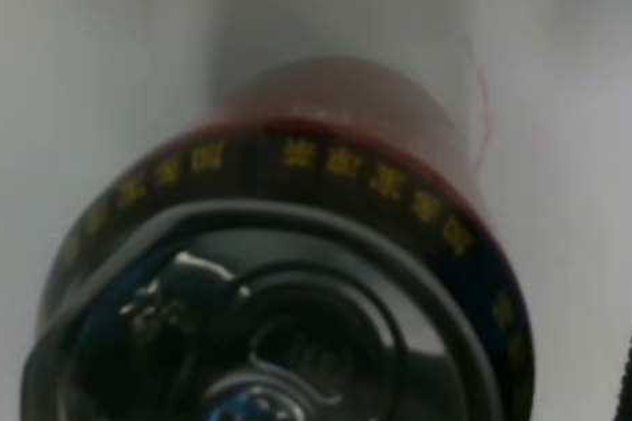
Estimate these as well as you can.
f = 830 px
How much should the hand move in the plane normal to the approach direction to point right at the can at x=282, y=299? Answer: 0.2 centimetres to the left; 2.6 centimetres up
